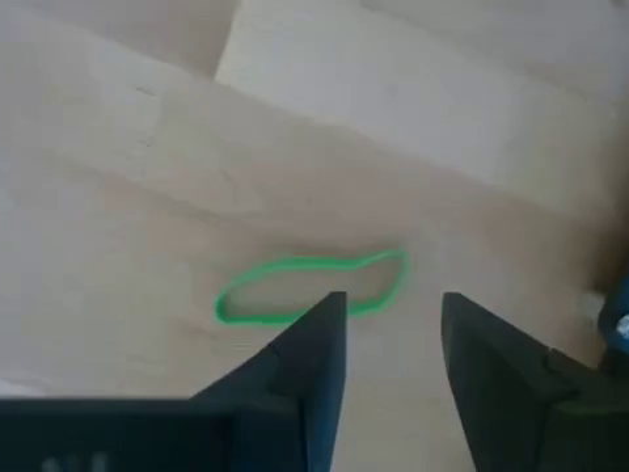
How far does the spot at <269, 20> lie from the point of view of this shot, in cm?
Estimated at 15.5 cm.

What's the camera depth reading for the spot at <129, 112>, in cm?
It's roughly 16.3 cm from the lens.

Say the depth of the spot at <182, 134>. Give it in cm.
The camera is 16.4 cm from the spot at <182, 134>.

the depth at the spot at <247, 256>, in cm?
Looks like 17.1 cm.

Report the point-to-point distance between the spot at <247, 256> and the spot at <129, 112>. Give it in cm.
6.9 cm

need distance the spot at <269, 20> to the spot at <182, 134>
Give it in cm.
About 5.2 cm.

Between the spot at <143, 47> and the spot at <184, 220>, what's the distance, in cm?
Straight line: 6.4 cm.

